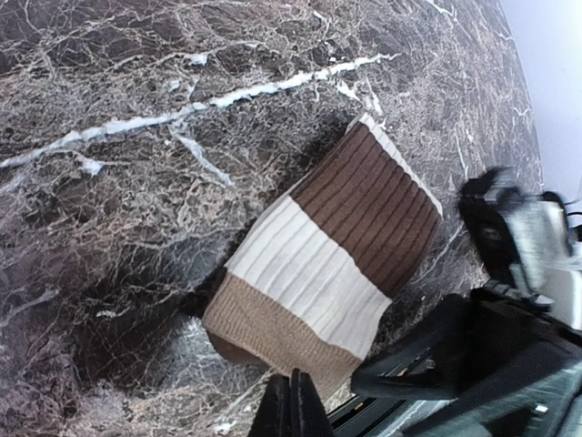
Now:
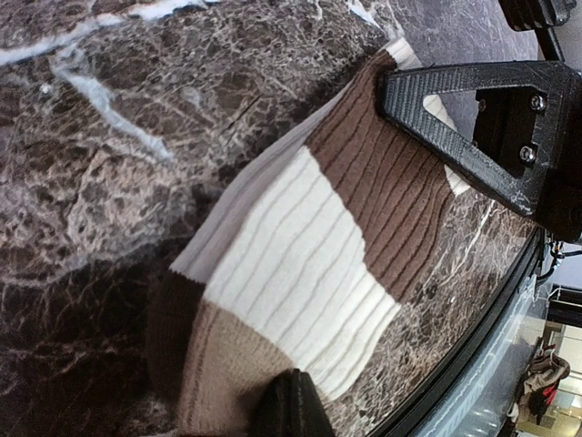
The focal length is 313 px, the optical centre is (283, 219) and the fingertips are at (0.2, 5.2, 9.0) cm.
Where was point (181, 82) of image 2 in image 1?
[238, 144]
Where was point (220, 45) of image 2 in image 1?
[259, 123]
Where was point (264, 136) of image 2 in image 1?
[283, 175]
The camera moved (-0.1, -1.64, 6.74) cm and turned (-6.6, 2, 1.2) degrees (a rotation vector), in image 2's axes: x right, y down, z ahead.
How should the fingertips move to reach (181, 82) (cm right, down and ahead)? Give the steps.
In image 1: (238, 144)
Lens distortion: too large to triangulate
Depth ≈ 7.3 cm
Right of the camera ≈ -2.6 cm
Down from the camera ≈ -3.5 cm
Offset = (right, down, depth) - fingertips = (-2.6, -3.5, 7.3) - (0.2, 5.2, 9.0) = (-2.8, -8.7, -1.7) cm
Would closing now pinch that exact spot? no
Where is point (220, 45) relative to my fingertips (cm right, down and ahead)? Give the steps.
In image 1: (259, 123)
Lens distortion: too large to triangulate
Depth ≈ 7.7 cm
Right of the camera ≈ -1.8 cm
Down from the camera ≈ -4.9 cm
Offset = (right, down, depth) - fingertips = (-1.8, -4.9, 7.7) - (0.2, 5.2, 9.0) = (-2.0, -10.1, -1.3) cm
Would closing now pinch that exact spot? no
